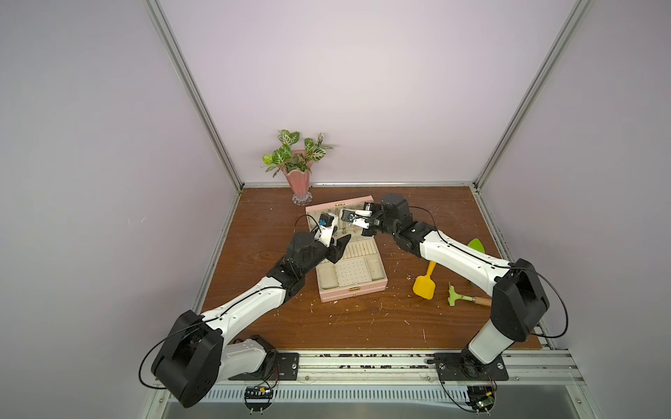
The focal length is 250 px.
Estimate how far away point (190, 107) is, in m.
0.92
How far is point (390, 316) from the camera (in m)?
0.85
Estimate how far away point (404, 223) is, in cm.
64.8
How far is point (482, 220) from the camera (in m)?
1.10
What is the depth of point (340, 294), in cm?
83.6
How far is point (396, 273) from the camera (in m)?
0.94
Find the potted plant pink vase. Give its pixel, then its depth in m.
(296, 165), 1.034 m
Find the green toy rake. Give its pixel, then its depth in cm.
(453, 295), 88.8 cm
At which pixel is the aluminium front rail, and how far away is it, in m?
(320, 366), 0.769 m
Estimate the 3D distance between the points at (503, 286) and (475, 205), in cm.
79.6
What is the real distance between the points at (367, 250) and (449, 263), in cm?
40.4
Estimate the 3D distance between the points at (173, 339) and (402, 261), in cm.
74.9
